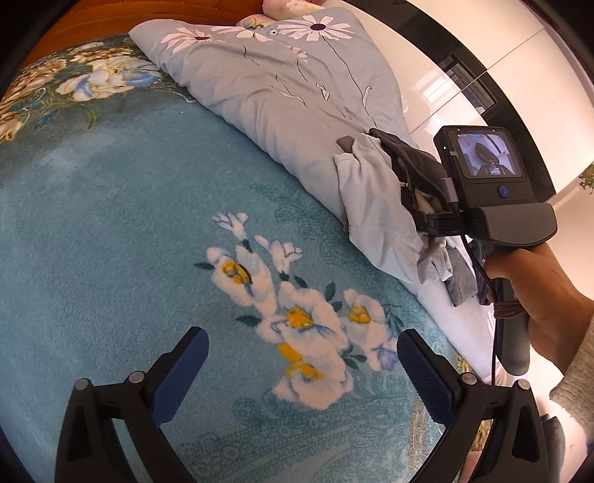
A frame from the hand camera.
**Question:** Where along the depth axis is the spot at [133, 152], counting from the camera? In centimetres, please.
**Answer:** 16.0 cm.

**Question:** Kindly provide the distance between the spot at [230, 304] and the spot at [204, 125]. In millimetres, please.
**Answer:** 226 mm.

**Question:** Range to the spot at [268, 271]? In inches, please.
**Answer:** 7.7 in.

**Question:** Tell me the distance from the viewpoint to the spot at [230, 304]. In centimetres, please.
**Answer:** 16.1 cm.

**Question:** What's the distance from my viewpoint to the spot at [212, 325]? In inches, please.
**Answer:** 5.7 in.

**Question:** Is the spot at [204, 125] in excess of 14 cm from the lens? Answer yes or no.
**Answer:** Yes.

